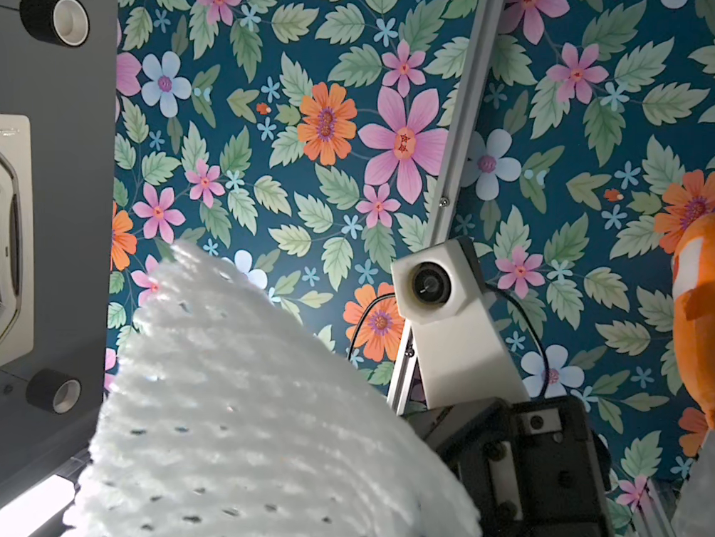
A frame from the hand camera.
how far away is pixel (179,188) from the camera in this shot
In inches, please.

The distance from the camera to pixel (179,188) is 30.6 in.

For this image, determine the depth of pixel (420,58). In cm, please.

Pixel (420,58) has a depth from the camera of 64.2 cm.

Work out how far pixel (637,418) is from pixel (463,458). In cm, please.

The distance from pixel (637,418) to pixel (463,458) is 61.4 cm.

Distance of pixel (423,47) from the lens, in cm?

The z-distance from the camera to pixel (423,47) is 63.8 cm.

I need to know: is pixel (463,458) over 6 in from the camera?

yep

